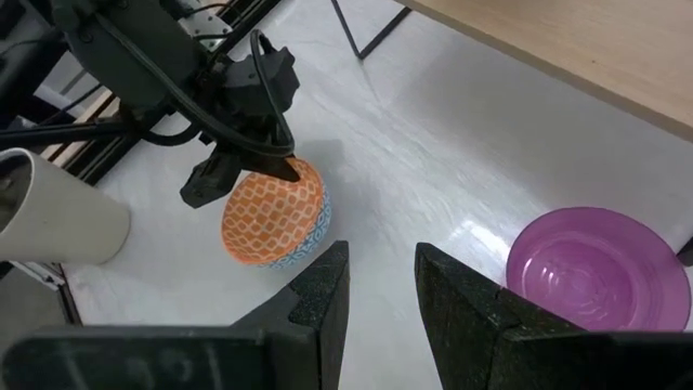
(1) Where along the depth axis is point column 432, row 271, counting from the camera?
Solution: Roughly 84 mm
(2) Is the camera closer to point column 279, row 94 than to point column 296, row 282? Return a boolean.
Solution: False
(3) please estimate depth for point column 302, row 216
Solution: Roughly 363 mm
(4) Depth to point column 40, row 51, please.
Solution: Roughly 656 mm
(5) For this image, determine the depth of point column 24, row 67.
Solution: Roughly 647 mm
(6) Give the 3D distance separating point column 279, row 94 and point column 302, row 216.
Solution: Roughly 129 mm
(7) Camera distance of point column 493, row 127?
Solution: Roughly 373 mm
